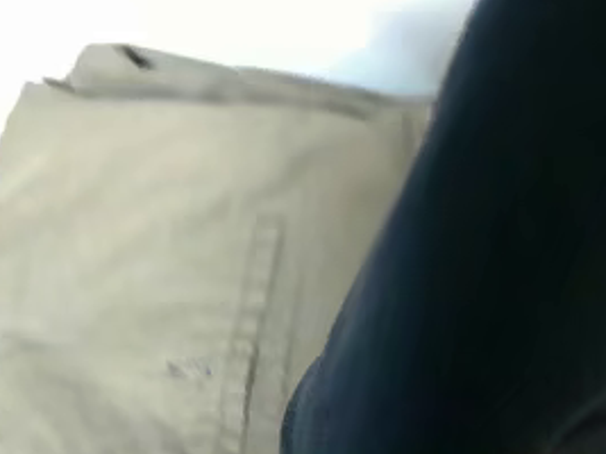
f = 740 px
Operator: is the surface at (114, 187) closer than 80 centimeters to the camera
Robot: Yes
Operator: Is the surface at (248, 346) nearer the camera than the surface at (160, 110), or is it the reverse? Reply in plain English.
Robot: Of the surface at (160, 110) and the surface at (248, 346), the one nearer the lens is the surface at (248, 346).
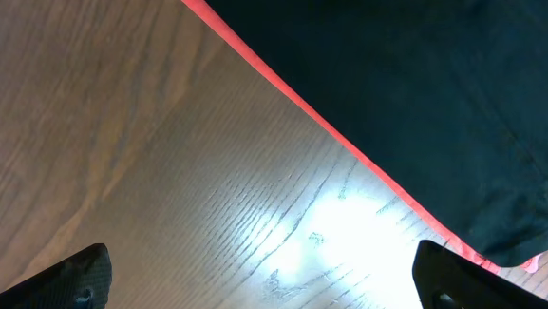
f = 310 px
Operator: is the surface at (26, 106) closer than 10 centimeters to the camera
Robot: No
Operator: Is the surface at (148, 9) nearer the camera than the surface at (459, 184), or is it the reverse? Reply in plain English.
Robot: Of the surface at (459, 184) and the surface at (148, 9), the one nearer the lens is the surface at (148, 9).
